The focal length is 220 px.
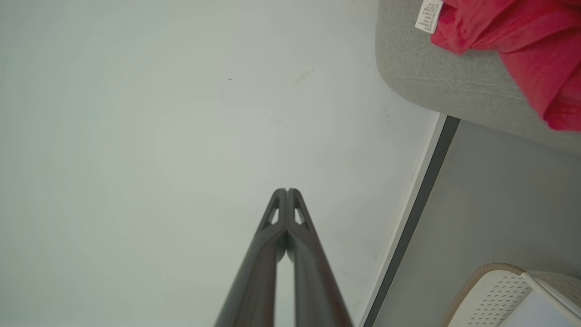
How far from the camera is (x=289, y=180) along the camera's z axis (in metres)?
0.61

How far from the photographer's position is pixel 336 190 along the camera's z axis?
62.3 centimetres

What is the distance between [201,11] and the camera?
437mm

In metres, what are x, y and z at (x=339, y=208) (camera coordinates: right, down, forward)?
(0.148, 0.134, 0.650)

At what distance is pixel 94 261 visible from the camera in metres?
0.63

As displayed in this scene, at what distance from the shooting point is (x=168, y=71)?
481 millimetres

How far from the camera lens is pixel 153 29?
44.5 cm

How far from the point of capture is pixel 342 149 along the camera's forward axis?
57.0 centimetres

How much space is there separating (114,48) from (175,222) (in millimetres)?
436

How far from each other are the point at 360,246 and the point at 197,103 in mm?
637

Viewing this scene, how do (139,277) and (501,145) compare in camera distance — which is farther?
(139,277)

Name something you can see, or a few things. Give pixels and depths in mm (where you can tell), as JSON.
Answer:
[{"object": "clothing", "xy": [521, 40], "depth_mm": 123}, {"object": "basket", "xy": [494, 290], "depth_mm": 332}, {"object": "seat", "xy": [444, 86]}]

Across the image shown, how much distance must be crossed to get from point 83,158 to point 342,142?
2.111 ft

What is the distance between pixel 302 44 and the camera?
466 mm

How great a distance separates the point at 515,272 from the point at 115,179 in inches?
31.77

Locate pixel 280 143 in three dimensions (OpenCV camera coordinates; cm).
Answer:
(-2.3, -5.0, 56.1)

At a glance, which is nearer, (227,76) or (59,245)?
(227,76)

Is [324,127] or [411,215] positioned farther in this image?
[411,215]
